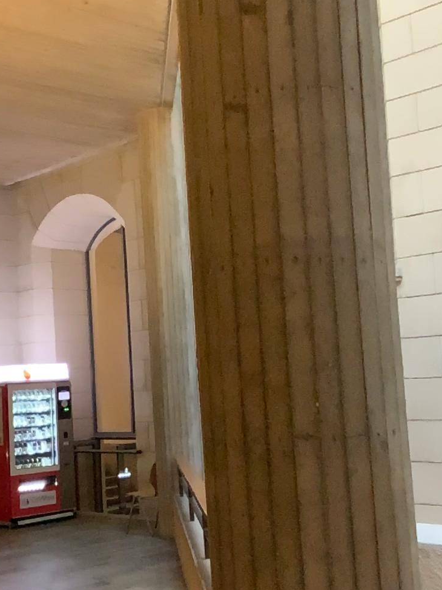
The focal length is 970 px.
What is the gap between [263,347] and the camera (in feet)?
7.74

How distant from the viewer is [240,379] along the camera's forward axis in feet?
7.89

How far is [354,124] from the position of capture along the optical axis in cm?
244

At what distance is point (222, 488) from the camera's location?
243cm

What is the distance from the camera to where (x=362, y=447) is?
2354mm

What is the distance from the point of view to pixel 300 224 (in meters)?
2.36

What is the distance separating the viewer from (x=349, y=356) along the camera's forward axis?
2366 millimetres

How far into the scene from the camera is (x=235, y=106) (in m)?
2.45

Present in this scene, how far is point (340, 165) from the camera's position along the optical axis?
94.9 inches
